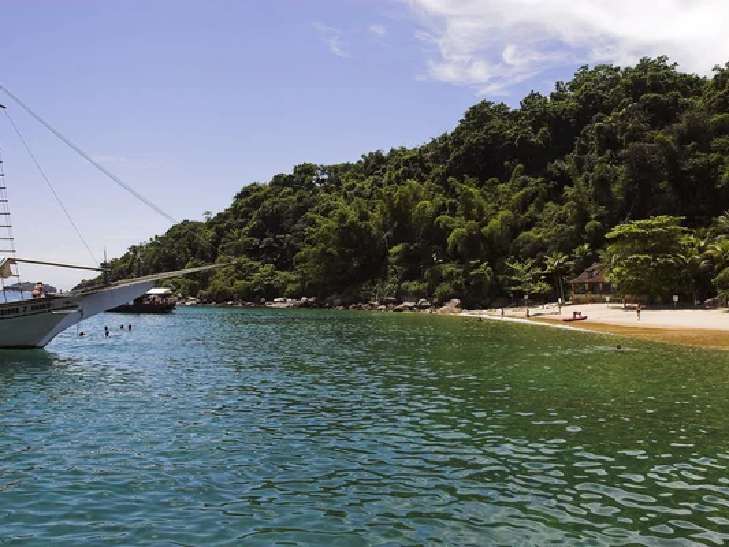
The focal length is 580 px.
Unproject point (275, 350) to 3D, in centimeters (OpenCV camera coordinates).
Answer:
(-556, 485, 3620)

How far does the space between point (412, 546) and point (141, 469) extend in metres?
6.59

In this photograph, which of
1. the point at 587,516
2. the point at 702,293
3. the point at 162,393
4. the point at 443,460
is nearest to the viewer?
the point at 587,516

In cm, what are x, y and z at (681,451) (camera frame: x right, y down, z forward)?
(728, 410, 1306)

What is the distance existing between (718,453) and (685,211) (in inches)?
2873

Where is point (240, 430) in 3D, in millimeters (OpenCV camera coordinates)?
(-3347, 4219, 15587)

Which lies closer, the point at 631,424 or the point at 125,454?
the point at 125,454

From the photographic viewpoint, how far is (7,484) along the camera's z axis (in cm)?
1134

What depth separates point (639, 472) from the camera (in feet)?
38.2

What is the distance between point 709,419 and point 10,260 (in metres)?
37.2

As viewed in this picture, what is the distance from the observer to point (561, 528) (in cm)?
895

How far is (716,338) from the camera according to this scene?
123 feet

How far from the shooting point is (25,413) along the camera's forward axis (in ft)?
58.8

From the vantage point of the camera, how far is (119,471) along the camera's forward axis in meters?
12.1

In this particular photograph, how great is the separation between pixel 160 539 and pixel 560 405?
43.7ft

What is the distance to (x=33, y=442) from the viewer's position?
47.5 feet

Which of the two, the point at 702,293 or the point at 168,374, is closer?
the point at 168,374

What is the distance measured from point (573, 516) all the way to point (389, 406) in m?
9.31

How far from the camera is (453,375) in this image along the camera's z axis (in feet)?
81.5

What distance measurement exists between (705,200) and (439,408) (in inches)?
2917

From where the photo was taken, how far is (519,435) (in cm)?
1463

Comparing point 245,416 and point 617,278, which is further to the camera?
point 617,278

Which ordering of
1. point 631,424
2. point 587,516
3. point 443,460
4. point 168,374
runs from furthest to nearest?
1. point 168,374
2. point 631,424
3. point 443,460
4. point 587,516
